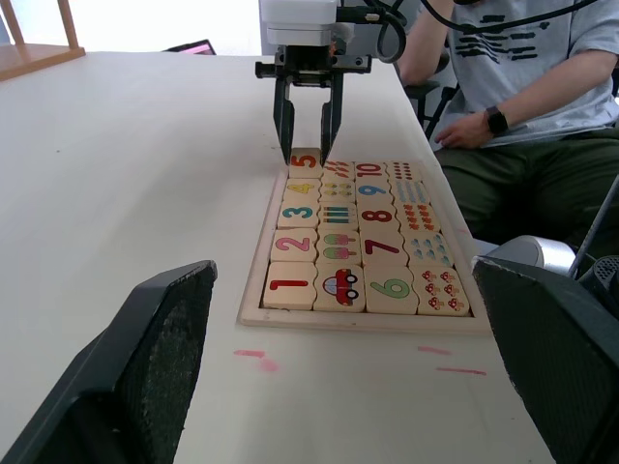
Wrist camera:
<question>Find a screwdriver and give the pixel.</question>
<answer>I don't see the screwdriver anywhere in the frame.</answer>
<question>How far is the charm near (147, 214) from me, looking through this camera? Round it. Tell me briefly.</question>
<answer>I can't spot any charm.</answer>
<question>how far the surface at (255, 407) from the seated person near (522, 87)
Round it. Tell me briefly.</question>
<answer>Just about 106 centimetres.</answer>
